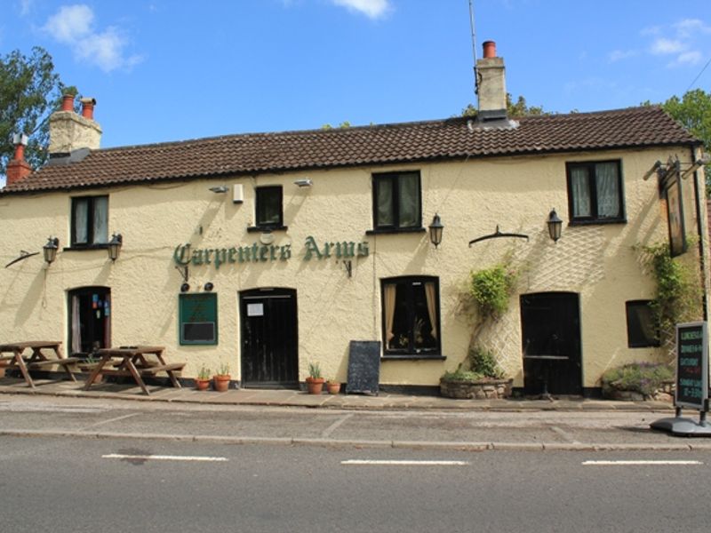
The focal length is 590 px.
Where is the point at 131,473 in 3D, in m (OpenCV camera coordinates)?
(-2.49, 2.30, 6.52)

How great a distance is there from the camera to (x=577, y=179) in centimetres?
1288

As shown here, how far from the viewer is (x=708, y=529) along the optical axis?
4672 millimetres

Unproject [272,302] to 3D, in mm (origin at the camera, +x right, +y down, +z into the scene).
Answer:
(-1948, 844, 13750)

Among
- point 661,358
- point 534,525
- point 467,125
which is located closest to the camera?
point 534,525

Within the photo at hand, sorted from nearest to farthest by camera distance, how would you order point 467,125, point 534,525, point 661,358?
point 534,525 < point 661,358 < point 467,125

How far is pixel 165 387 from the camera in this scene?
13703mm

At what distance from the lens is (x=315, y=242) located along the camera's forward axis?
13531mm

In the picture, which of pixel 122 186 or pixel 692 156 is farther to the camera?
pixel 122 186

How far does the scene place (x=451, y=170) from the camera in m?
13.2

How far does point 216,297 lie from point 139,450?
639cm

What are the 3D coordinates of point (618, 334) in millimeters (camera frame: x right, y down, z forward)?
(5483, 1419, 12242)

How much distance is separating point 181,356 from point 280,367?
2418 millimetres

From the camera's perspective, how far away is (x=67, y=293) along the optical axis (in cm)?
1477

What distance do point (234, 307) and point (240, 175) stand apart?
10.4 ft

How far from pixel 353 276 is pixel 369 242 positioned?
2.85 feet

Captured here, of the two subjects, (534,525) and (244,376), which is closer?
(534,525)

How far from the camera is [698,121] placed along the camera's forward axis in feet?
106

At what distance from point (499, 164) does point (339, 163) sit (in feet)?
11.8

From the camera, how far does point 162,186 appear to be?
14.5 meters

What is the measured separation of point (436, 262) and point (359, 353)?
8.68 feet

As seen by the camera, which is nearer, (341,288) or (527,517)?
(527,517)

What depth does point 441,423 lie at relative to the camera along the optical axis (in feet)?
31.7
